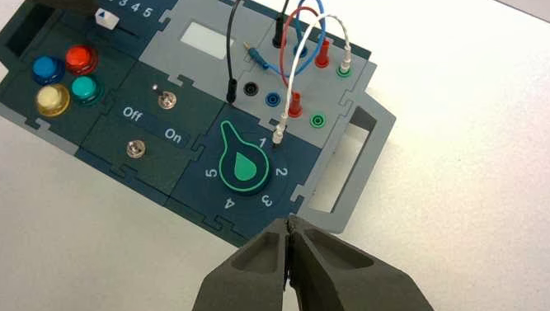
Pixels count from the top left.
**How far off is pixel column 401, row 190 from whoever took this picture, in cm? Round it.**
39 cm

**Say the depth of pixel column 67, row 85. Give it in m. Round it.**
0.34 m

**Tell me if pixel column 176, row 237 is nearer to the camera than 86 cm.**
yes

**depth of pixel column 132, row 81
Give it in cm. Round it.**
34 cm

